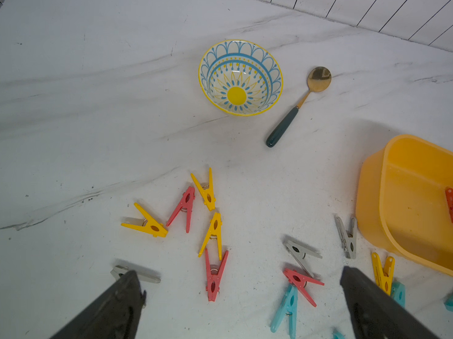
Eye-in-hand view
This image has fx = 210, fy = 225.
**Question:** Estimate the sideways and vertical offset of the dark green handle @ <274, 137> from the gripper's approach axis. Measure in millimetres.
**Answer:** 63 millimetres to the right, then 28 millimetres down

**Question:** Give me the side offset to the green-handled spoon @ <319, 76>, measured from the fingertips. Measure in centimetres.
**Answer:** 14.9 centimetres to the right

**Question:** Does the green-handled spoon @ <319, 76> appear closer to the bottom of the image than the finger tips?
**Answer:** No

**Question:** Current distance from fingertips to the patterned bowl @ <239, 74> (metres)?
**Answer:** 0.304 metres

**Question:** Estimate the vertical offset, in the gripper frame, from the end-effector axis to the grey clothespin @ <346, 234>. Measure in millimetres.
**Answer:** 137 millimetres down

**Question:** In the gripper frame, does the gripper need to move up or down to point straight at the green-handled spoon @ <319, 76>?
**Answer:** Up

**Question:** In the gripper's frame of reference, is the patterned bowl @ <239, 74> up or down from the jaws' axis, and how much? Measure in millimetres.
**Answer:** 54 millimetres up

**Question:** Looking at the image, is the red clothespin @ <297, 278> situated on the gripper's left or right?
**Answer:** Right

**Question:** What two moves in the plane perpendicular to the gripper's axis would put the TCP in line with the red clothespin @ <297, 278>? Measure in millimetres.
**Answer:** 84 millimetres to the right, then 169 millimetres down

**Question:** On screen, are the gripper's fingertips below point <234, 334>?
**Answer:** No

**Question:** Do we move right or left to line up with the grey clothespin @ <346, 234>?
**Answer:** Right

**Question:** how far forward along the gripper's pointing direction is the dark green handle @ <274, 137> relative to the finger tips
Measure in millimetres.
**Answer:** 239 millimetres

